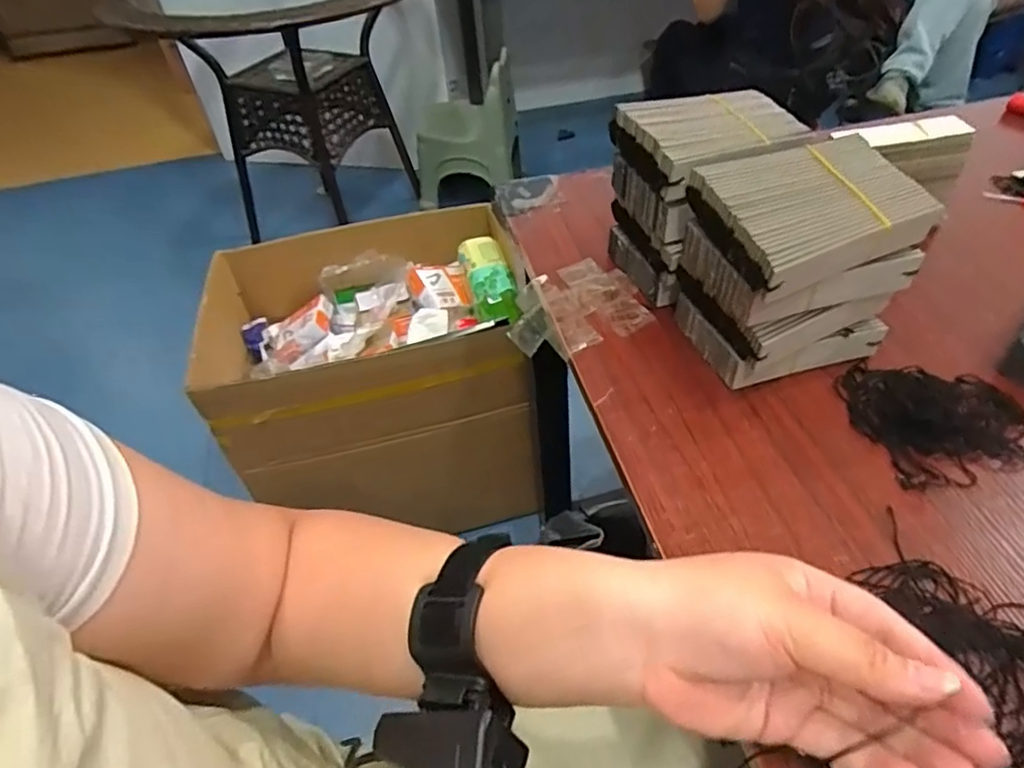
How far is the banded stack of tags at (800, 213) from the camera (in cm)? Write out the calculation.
Edges: (689, 182), (942, 215)
Real size ≈ 17.5 cm
Size in pixels = √((942 - 689)² + (215 - 182)²) = 255 px
Focal length ≈ 620 px
Distance = focal length · real size / size in pixels = 620 · 17.5 / 255 = 42.5 cm
